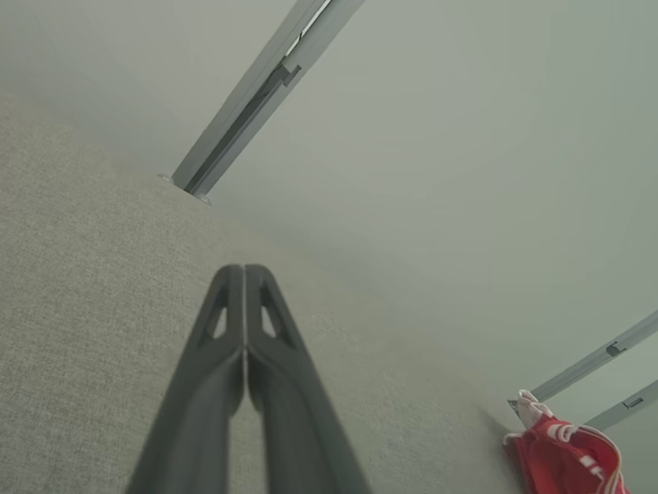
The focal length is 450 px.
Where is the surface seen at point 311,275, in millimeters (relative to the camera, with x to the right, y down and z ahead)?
(-19, 31, 507)

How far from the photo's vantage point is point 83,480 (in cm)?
17.4

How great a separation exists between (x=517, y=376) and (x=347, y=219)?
64.5 centimetres

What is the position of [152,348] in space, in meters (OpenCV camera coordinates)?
(-0.101, 0.059, 0.249)

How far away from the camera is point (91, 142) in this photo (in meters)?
0.389

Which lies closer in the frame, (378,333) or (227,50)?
(378,333)

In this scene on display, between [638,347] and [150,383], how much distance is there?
1.247 metres

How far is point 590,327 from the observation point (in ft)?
3.672

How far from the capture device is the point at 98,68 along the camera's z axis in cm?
60.1

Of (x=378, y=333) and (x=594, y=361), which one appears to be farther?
(x=594, y=361)

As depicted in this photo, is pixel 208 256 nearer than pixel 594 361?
Yes

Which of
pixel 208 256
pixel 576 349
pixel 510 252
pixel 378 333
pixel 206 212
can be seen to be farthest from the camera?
pixel 576 349

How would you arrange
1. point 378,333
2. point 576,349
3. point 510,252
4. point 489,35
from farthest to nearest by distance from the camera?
point 576,349 > point 510,252 > point 489,35 > point 378,333

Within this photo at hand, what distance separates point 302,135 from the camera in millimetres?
745

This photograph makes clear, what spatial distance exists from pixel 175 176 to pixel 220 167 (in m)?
0.078

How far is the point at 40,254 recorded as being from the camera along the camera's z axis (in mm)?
235

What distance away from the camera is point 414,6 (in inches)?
26.49

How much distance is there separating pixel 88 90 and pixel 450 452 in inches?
25.56

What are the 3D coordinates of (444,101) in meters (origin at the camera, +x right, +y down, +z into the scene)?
(0.184, -0.235, 0.762)

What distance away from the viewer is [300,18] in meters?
0.640

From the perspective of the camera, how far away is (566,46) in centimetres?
75.3

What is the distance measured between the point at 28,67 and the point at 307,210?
19.56 inches

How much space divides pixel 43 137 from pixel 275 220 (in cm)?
51.0
